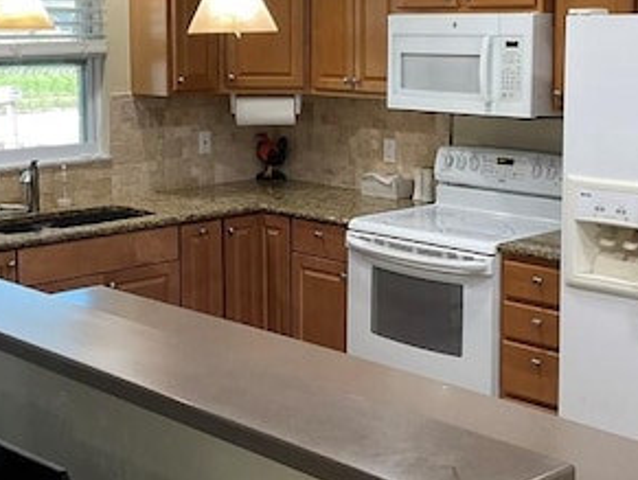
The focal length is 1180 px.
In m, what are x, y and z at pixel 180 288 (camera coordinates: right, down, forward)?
(-0.59, 0.20, 5.08)

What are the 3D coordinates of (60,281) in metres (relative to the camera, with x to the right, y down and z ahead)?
(-1.02, 0.16, 4.67)

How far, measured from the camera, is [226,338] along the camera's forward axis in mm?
2412

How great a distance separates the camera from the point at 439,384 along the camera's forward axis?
2.42 meters

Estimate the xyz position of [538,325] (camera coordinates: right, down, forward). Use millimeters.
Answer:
(785, 303, 4236)

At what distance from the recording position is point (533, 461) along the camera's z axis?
1669mm

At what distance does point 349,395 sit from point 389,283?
8.89 feet

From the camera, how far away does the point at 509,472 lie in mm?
1620

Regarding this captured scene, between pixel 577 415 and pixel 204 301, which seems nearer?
pixel 577 415

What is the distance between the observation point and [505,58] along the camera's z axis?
4.51m

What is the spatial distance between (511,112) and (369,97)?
997 mm

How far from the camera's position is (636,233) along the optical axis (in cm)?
387

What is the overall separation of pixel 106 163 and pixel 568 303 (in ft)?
8.03

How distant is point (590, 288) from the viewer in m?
3.88

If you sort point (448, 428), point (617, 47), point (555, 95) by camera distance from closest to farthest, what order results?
point (448, 428), point (617, 47), point (555, 95)

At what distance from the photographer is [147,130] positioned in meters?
5.63

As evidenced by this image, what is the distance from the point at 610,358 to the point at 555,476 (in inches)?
91.8

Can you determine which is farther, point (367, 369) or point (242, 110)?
point (242, 110)

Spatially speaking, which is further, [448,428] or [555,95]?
[555,95]

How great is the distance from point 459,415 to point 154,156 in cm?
370

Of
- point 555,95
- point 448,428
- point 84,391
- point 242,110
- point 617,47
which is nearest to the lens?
point 448,428

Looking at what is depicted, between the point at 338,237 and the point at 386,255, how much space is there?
0.42 meters

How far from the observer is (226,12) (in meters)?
2.25
